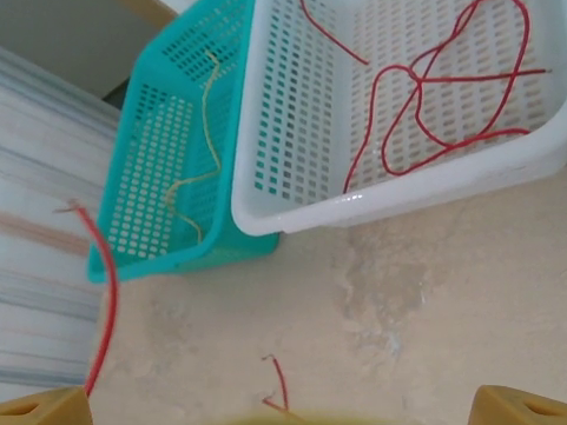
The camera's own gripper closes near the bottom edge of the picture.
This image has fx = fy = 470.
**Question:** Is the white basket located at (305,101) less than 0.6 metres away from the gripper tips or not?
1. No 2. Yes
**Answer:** 2.

